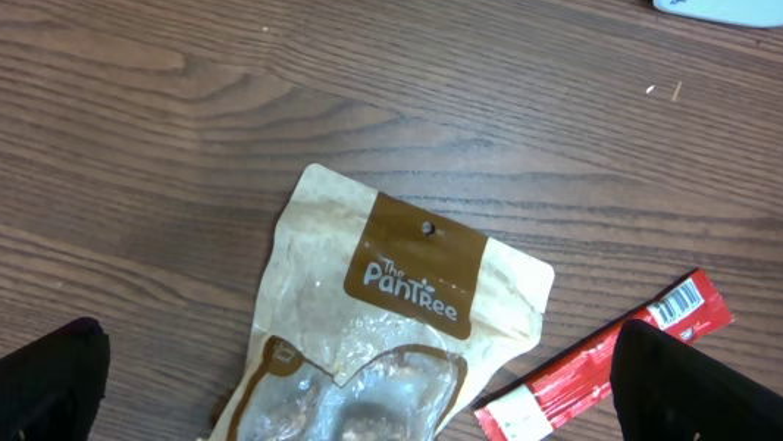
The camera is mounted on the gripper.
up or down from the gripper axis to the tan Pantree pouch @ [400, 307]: down
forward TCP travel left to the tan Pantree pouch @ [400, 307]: 12.0 cm
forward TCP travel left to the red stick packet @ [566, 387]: 11.7 cm
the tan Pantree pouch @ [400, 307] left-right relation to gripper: right
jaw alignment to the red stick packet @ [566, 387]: 12.0 cm to the right / 15.1 cm down
